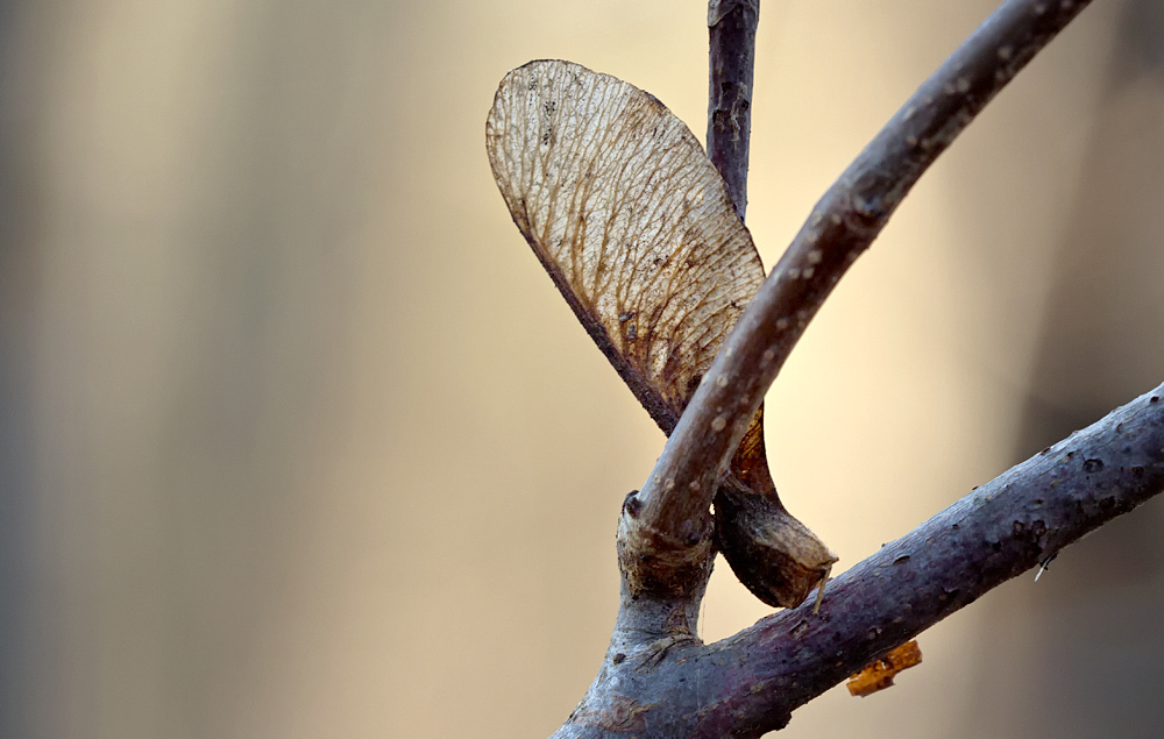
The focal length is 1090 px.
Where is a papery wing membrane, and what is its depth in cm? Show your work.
Pixel: (625, 221)
Edges: (534, 64), (705, 368)
Size in the image = sqrt((705 - 534)^2 + (368 - 64)^2) = 349 px
True size: about 1.8 cm
Depth = focal length * true size / size in the image = 1090 * 1.8 / 349 = 5.6 cm
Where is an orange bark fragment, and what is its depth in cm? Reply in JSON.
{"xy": [884, 669], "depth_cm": 6.5}
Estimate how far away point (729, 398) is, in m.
0.05
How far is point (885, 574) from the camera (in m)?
0.06
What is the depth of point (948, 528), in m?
0.06
